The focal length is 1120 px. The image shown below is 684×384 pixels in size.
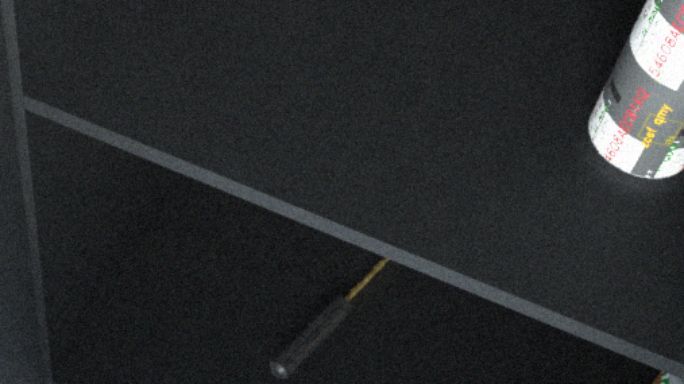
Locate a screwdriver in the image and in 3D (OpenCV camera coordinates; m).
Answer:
[317, 330], at (-0.017, 0.098, 0.795)

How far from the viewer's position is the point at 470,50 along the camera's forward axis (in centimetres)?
59.5

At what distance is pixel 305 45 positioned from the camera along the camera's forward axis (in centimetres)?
57.9

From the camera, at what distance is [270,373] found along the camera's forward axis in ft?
2.586

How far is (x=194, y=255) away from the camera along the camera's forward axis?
838mm

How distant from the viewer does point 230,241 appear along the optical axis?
850 mm

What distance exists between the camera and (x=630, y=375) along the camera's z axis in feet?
2.732

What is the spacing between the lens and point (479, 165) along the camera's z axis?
0.547m

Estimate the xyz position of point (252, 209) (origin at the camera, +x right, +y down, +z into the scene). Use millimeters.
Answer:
(-69, 14, 871)

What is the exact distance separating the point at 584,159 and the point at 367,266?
32.1cm

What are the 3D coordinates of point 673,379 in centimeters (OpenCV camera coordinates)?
(21.0, 11.9, 72.2)

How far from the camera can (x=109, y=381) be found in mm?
766
